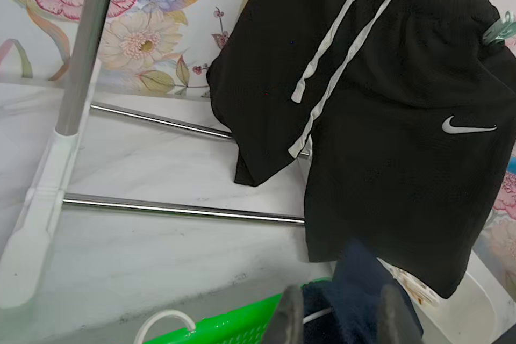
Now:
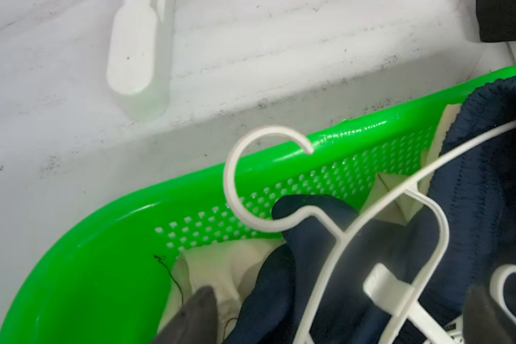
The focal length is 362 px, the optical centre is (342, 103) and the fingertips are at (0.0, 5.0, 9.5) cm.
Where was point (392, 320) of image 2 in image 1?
out of view
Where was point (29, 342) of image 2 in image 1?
out of view
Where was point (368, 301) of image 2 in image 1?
out of view
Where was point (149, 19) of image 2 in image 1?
[42, 241]
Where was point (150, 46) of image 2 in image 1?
[39, 264]
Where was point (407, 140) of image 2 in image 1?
[252, 334]
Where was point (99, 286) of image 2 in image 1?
out of view
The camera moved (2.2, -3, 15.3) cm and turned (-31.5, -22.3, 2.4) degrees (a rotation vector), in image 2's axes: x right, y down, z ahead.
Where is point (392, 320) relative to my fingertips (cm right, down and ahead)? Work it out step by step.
In image 1: out of view, so can't triangulate
Estimated depth ≈ 15.4 cm
Right of the camera ≈ 2.1 cm
Down from the camera ≈ 8.6 cm
From the fingertips = (right, down, depth) − fingertips = (2.1, 8.6, 15.4) − (0.0, 5.0, 9.5) = (2.1, 3.6, 5.9) cm
Is that point where the fingertips would close? no
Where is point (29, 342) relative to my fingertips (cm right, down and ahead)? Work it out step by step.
In image 1: out of view, so can't triangulate
Estimated depth ≈ 15.2 cm
Right of the camera ≈ -13.2 cm
Down from the camera ≈ 9.4 cm
From the fingertips = (right, down, depth) − fingertips = (-13.2, 9.4, 15.2) − (0.0, 5.0, 9.5) = (-13.2, 4.4, 5.7) cm
Is that point where the fingertips would close? no
